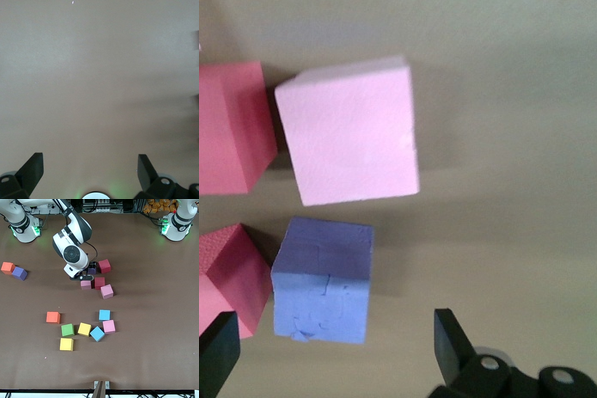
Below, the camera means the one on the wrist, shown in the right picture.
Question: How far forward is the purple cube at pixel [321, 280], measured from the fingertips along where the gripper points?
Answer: 3.7 cm

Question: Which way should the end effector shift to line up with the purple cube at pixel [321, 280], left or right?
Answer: left

